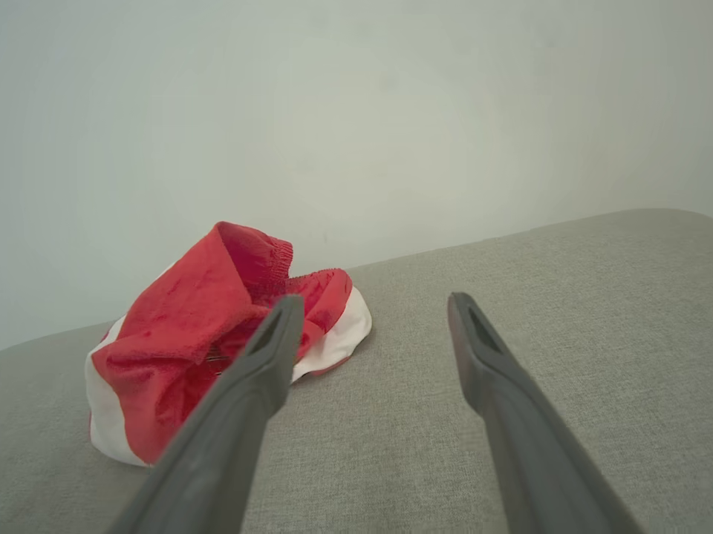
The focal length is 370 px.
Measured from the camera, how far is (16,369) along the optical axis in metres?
0.459

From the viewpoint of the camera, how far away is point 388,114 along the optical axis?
55.8 cm

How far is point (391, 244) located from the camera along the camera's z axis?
24.74 inches

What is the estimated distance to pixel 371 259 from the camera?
642mm

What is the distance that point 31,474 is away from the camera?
269 mm

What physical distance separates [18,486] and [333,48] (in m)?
0.586

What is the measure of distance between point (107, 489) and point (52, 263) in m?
0.643

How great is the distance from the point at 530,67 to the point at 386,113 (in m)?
0.214

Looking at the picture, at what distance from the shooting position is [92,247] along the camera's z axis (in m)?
0.691

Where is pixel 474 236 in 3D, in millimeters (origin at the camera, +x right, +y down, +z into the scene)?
(202, -51, 606)

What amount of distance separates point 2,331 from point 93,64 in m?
0.600

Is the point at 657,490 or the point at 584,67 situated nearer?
the point at 657,490

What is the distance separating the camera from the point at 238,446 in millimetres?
67

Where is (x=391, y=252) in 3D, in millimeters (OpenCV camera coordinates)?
(62, -25, 633)

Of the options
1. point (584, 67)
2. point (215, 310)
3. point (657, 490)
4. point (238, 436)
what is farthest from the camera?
point (584, 67)

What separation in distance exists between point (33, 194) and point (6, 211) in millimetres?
73

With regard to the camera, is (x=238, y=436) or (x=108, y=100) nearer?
(x=238, y=436)

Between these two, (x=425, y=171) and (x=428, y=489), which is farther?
(x=425, y=171)

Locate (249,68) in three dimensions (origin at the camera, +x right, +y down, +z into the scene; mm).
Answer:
(-153, -287, 558)

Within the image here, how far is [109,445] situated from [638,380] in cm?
33.5

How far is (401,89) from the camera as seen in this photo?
0.544 meters

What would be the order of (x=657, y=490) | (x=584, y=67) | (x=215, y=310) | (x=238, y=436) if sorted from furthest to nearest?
(x=584, y=67), (x=215, y=310), (x=657, y=490), (x=238, y=436)

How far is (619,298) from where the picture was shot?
0.266 metres
